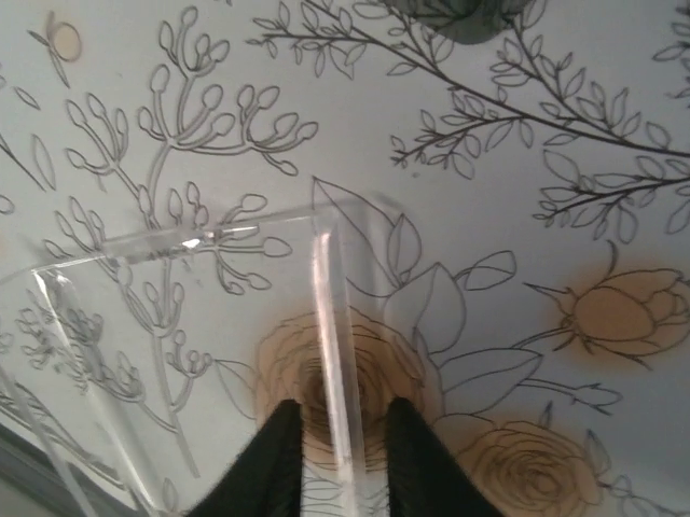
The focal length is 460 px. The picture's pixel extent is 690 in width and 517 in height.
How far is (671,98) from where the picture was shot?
6.9 cm

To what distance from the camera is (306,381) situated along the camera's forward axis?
99 millimetres

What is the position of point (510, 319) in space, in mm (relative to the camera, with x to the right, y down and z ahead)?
(30, 11, 84)

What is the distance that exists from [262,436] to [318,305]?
1.09 inches

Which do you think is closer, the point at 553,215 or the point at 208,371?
the point at 553,215

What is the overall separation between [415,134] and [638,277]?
0.044 meters

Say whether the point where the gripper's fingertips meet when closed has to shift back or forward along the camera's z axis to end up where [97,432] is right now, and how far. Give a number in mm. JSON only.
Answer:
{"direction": "forward", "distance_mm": 24}

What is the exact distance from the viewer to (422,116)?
7.8 cm

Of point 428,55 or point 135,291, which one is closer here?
point 428,55

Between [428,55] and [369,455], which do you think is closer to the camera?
[428,55]

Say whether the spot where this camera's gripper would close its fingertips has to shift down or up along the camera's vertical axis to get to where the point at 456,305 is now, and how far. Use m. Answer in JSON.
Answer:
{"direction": "up", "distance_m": 0.026}

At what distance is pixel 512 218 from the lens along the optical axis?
79 millimetres

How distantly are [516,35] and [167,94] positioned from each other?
6.3 centimetres

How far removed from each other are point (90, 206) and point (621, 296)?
0.347 ft

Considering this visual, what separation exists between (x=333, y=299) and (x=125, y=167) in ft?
0.166

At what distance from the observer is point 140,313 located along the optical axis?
0.104 meters

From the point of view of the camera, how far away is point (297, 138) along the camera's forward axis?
0.084 metres

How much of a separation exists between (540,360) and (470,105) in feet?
0.155

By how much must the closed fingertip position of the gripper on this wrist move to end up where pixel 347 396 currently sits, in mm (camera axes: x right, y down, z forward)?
(0, -6, 2)

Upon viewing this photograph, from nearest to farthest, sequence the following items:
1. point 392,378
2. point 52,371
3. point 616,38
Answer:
point 616,38, point 392,378, point 52,371

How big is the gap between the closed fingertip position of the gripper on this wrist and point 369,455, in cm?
1.0

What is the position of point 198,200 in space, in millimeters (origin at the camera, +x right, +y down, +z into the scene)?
(-29, -12, 92)

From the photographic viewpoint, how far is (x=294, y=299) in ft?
0.307

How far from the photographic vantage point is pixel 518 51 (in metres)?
0.072

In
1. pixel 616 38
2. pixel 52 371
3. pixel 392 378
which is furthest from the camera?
pixel 52 371

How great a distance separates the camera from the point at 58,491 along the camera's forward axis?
0.130m

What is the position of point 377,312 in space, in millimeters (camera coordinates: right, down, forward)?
(6, 11, 90)
